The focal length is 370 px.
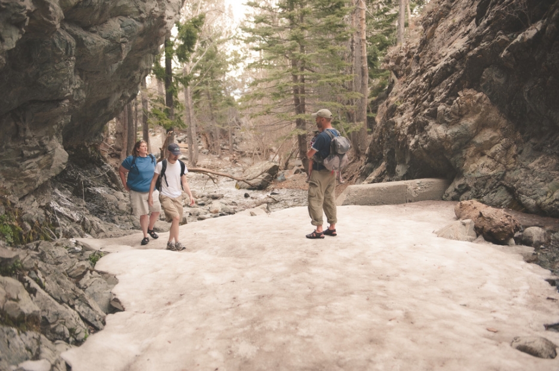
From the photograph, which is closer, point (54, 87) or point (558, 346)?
point (558, 346)

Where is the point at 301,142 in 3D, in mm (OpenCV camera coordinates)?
(1132, -2188, 18469)

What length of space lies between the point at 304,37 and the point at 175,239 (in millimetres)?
13448

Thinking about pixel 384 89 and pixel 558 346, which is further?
pixel 384 89

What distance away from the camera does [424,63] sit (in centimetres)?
1219

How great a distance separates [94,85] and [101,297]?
18.7ft

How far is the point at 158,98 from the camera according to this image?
16031mm

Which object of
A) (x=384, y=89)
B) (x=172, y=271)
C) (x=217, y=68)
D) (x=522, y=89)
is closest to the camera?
(x=172, y=271)

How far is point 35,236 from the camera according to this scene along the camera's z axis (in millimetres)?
6387

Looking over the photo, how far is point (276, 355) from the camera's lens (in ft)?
9.62

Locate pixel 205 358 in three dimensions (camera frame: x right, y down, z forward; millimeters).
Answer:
(-596, 1397, 2953)

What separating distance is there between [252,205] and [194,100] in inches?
699

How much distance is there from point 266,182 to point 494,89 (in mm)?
12866

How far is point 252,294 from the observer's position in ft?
13.8

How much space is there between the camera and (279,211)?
1012 cm

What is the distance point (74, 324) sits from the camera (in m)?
3.30

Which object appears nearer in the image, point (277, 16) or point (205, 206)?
point (205, 206)

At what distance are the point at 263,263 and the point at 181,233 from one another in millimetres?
3149

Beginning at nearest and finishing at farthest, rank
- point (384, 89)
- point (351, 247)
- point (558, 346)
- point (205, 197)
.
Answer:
point (558, 346)
point (351, 247)
point (205, 197)
point (384, 89)

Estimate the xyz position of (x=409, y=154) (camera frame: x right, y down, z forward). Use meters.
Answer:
(4.12, -0.98, 11.60)

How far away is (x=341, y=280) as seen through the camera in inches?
183

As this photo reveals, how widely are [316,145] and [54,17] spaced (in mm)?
4025

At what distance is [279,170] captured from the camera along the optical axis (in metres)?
23.5
